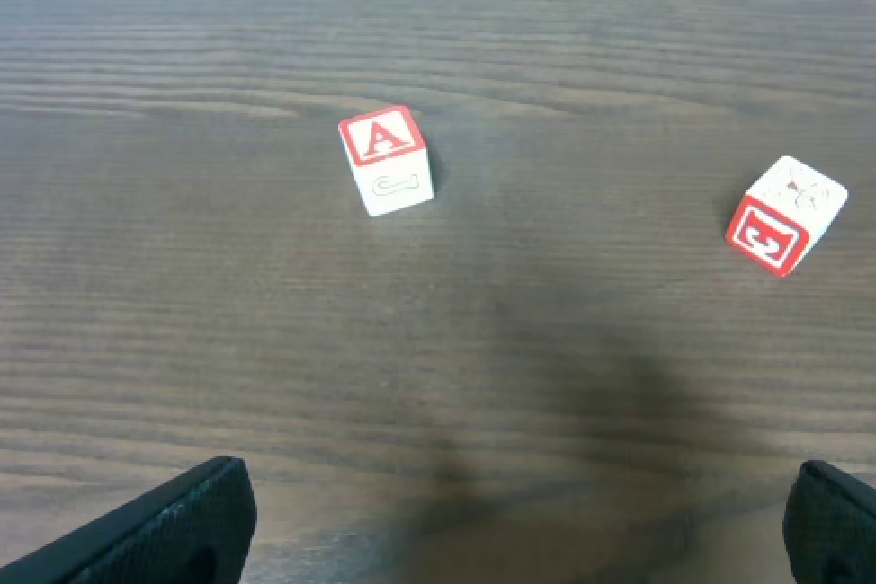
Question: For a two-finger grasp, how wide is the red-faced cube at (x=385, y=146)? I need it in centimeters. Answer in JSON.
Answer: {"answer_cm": 3.0}

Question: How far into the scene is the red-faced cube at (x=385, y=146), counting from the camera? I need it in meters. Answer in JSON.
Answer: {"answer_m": 0.236}

